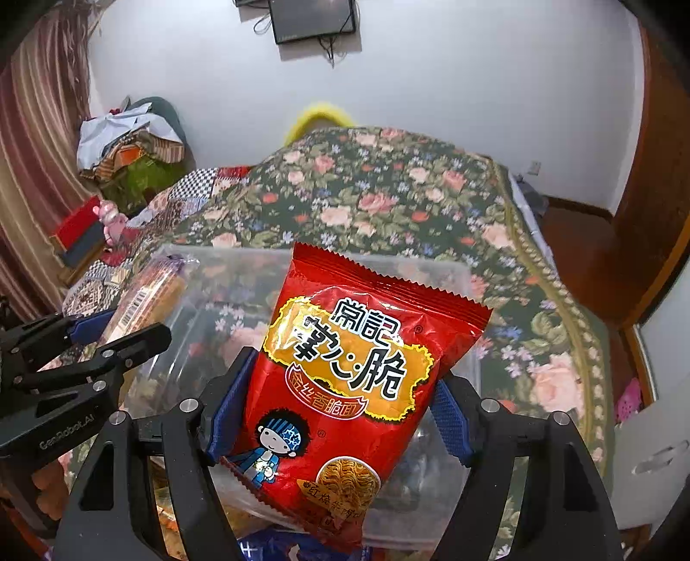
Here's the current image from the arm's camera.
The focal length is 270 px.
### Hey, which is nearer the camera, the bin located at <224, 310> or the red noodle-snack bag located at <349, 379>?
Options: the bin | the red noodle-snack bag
the red noodle-snack bag

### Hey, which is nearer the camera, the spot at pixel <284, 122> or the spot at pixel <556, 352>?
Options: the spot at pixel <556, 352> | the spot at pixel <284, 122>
the spot at pixel <556, 352>

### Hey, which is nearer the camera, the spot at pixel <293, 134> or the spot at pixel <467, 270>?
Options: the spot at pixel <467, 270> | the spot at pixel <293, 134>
the spot at pixel <467, 270>

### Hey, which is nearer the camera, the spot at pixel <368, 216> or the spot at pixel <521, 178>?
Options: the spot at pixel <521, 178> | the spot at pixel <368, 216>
the spot at pixel <368, 216>

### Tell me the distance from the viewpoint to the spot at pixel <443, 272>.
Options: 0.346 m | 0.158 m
0.158 m

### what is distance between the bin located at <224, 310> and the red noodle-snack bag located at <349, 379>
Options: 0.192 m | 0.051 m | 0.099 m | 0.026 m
0.192 m

